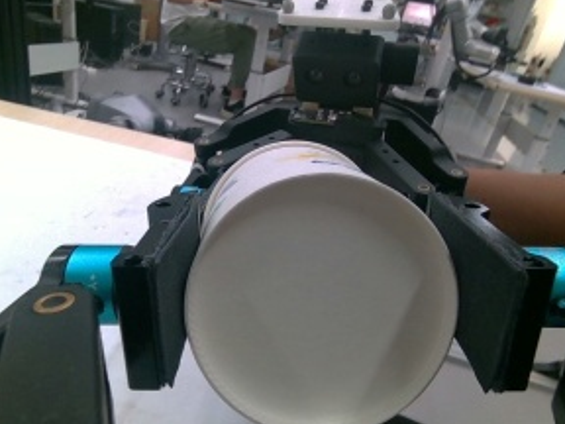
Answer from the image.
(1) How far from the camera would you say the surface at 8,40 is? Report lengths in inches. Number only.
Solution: 45.5
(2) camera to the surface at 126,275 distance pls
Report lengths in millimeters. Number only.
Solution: 74
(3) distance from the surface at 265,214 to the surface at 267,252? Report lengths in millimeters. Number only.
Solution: 7
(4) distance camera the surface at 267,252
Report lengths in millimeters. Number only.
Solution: 80
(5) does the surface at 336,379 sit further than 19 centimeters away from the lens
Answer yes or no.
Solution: No.
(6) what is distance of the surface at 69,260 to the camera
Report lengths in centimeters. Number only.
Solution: 8.2
